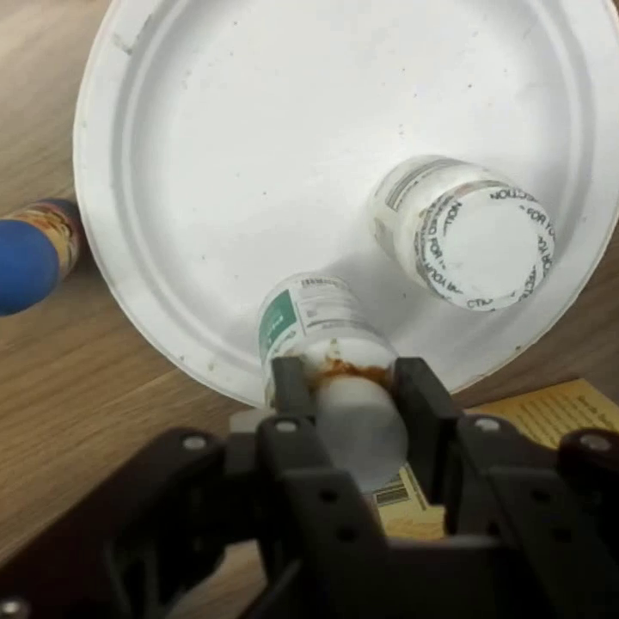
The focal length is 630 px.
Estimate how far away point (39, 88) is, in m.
0.259
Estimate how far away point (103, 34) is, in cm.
23.3
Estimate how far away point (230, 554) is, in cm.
33.5
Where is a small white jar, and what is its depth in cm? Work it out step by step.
Position in the image: (487, 245)
Endpoints: (425, 288), (498, 175)
Span in pixels = √((498 − 425)² + (288 − 175)²) = 135 px
Actual span ≈ 4.0 cm
Depth = focal length × actual span / span in pixels = 630 × 4.0 / 135 = 18.7 cm
